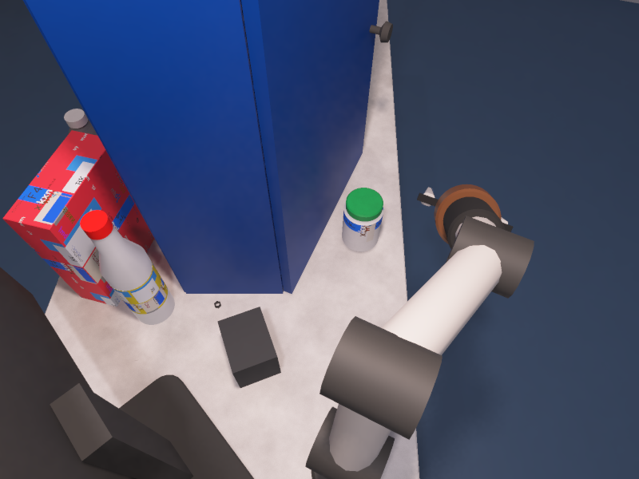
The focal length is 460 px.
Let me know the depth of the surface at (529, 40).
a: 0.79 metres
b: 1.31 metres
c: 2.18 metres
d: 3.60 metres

c

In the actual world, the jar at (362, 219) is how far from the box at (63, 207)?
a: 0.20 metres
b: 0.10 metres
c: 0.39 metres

c

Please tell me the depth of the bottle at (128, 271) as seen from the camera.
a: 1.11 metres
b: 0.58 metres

b

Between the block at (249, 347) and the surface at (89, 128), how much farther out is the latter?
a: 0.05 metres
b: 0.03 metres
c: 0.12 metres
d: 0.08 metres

c

